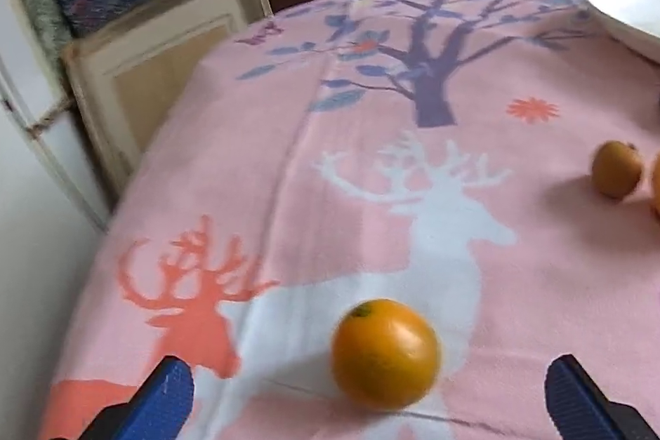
1. What's the grasp width for the orange at (383,347)?
3.5 cm
2. Which is at less depth: the white plate or the orange at (383,347)?
The orange
